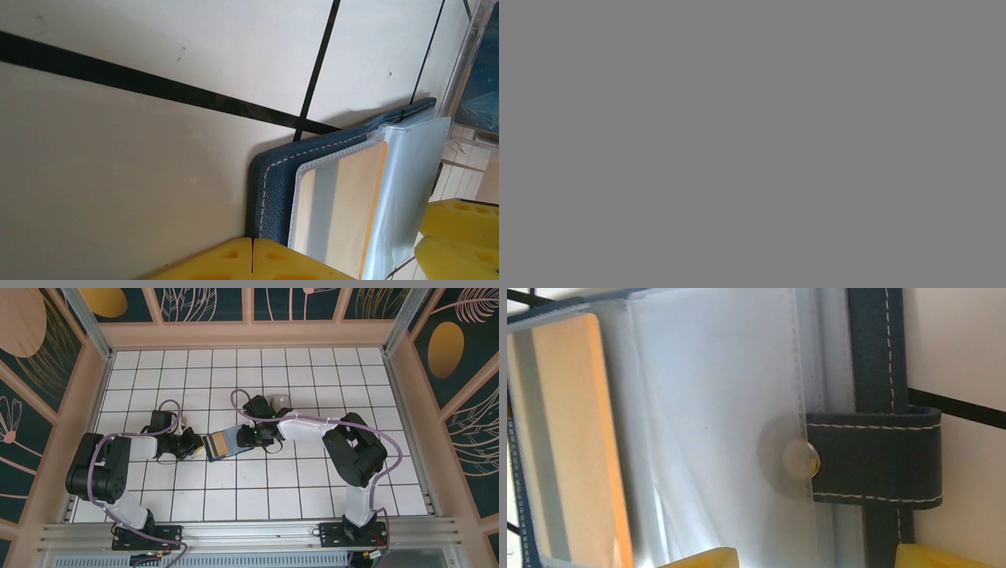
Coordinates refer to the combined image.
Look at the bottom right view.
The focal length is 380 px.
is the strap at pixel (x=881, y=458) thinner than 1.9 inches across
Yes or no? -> yes
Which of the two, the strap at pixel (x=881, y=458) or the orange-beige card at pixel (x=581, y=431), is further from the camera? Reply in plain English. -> From the camera's viewpoint, the farther of the strap at pixel (x=881, y=458) and the orange-beige card at pixel (x=581, y=431) is the orange-beige card.
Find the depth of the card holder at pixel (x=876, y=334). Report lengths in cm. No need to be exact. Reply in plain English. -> The camera sees the card holder at pixel (x=876, y=334) at a depth of 9 centimeters.
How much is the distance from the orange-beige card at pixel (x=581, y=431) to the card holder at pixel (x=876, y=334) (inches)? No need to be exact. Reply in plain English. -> The real-world distance between the orange-beige card at pixel (x=581, y=431) and the card holder at pixel (x=876, y=334) is approximately 4 inches.
